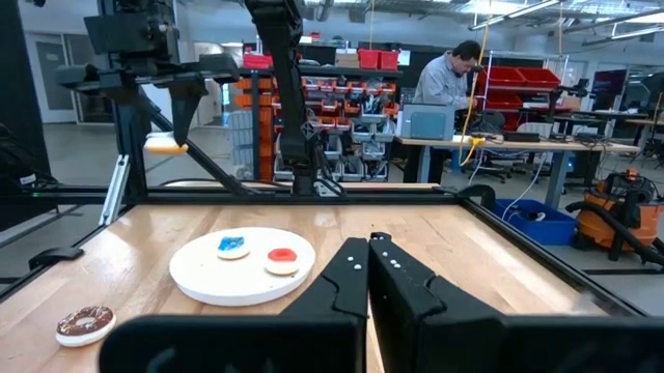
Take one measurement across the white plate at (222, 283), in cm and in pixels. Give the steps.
True span ≈ 18.1 cm
Edge pixels: (170, 267), (311, 267)
Span in pixels = 311 - 170 = 141 px
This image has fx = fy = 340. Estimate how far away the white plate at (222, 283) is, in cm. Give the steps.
Depth = focal length × true span / span in pixels = 340 × 18.1 / 141 = 43.6 cm
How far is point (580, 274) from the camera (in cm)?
46.6
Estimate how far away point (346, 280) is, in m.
0.072
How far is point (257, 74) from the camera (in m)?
2.467
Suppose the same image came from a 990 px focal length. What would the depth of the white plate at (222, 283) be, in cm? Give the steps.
Depth = focal length × true span / span in pixels = 990 × 18.1 / 141 = 127.1 cm
